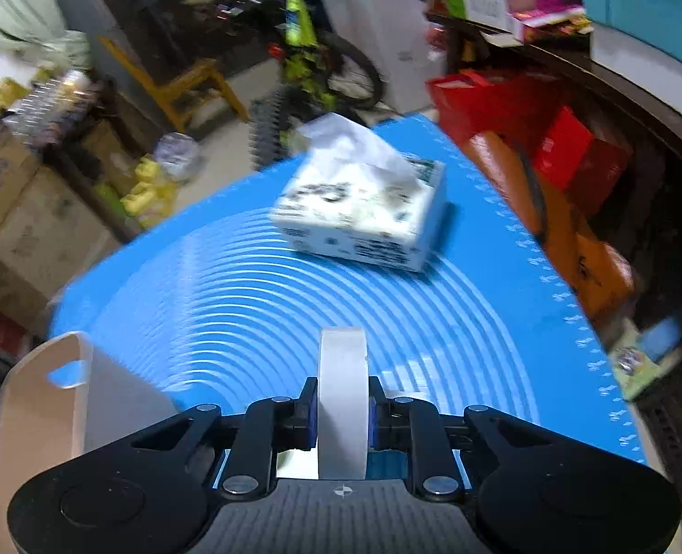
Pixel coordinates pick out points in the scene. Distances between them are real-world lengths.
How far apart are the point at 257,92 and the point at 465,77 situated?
1654 millimetres

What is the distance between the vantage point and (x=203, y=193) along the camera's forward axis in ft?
4.67

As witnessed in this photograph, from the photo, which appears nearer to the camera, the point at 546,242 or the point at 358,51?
the point at 546,242

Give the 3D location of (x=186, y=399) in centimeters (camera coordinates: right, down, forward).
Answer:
(-14.0, 10.8, 27.2)

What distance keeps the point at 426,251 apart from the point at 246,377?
6.99 inches

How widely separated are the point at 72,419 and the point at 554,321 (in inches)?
18.83

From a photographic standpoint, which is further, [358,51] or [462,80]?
[358,51]

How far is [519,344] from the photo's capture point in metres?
0.21

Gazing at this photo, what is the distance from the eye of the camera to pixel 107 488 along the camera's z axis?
4.4cm

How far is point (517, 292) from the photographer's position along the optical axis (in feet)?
0.77

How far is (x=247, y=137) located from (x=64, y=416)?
5.358 ft

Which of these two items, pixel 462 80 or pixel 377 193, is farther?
pixel 462 80

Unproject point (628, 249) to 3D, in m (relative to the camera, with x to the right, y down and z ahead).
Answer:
(0.521, -0.065, 0.455)

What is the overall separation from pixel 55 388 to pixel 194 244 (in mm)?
242

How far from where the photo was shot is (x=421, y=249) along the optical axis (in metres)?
0.25

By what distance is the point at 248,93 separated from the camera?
6.831ft

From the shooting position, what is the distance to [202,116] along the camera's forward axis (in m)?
2.14

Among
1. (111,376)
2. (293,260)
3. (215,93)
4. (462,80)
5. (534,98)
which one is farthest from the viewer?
(215,93)

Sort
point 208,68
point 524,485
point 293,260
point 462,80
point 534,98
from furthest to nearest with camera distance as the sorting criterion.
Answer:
point 208,68
point 462,80
point 534,98
point 293,260
point 524,485

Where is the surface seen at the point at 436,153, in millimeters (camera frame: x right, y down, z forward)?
(106, -140, 355)

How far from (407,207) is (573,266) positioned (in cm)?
38.3

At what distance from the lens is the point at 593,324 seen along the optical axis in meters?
0.45

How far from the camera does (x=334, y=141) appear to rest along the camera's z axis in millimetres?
287
